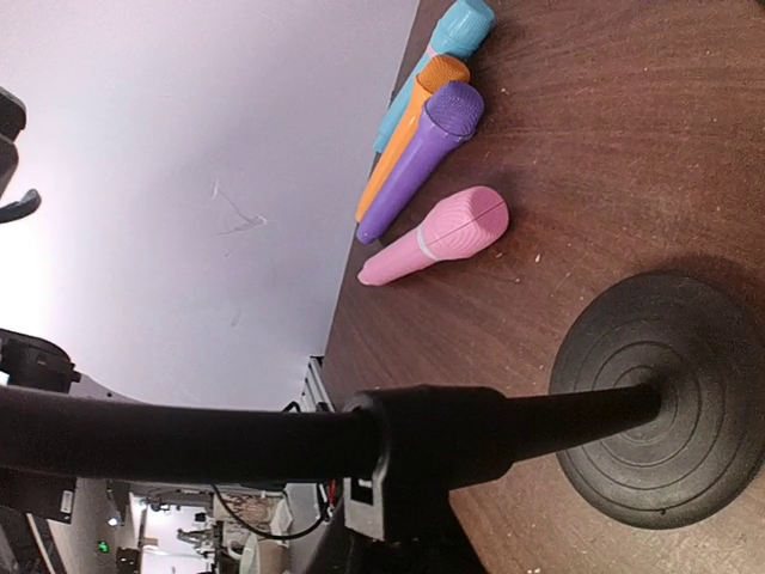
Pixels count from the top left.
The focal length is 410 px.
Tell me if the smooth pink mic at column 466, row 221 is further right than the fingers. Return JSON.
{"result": true}
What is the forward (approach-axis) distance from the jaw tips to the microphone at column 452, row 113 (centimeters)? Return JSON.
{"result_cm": 26.9}
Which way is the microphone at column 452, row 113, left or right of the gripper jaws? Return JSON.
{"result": "right"}
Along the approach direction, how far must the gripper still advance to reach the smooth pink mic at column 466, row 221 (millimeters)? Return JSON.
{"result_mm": 185}
